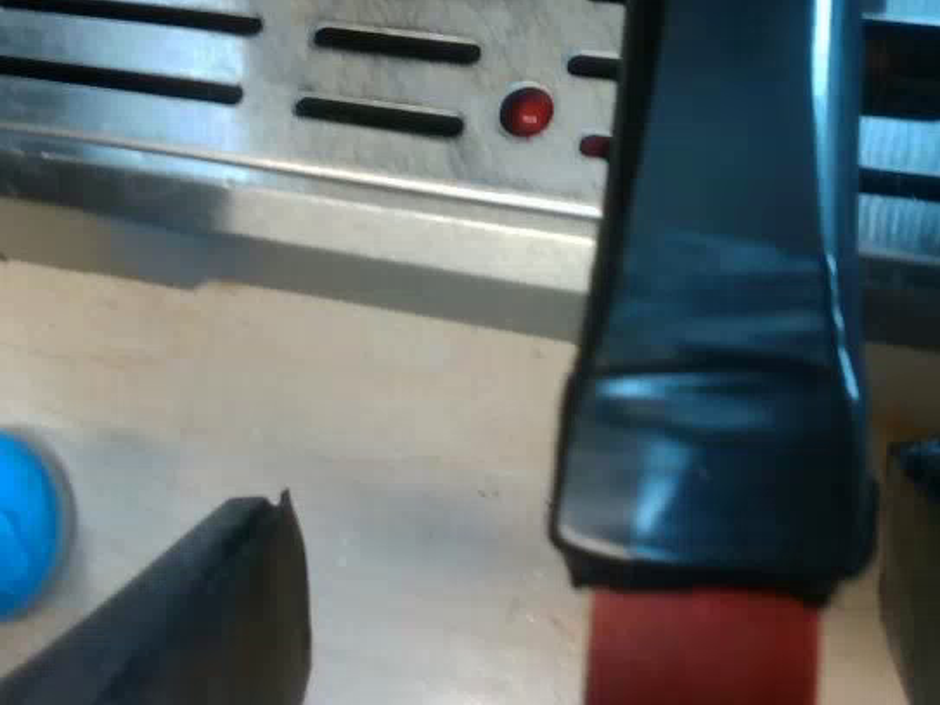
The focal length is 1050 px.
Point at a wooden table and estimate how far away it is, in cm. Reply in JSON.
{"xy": [347, 394], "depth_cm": 26.2}
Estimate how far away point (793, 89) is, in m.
0.09
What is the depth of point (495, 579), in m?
0.24
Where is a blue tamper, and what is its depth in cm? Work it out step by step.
Position in the image: (21, 541)
Edges: (38, 446), (38, 601)
Span in the image = 601 - 446 = 155 px
True span ≈ 3.9 cm
Distance = focal length · true span / span in the image = 1050 · 3.9 / 155 = 26.4 cm
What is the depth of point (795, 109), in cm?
9.0
